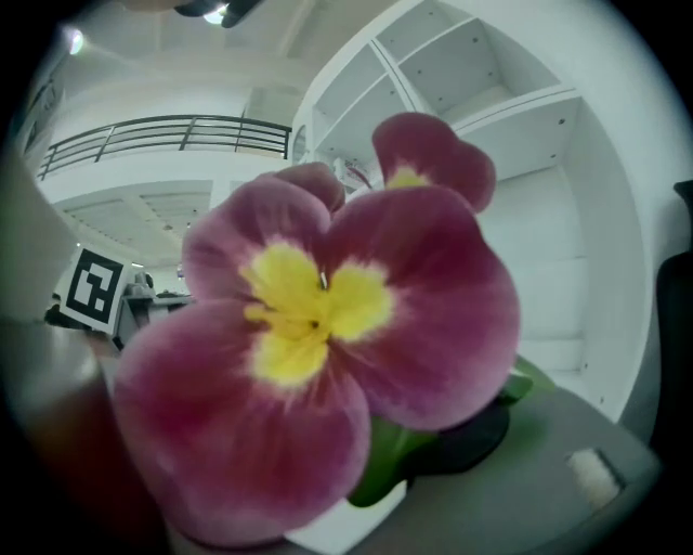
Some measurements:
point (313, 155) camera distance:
0.56 m
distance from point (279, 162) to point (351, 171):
2.01 m
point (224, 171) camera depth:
1.52 m
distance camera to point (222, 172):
1.51 m
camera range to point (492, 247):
0.37 m
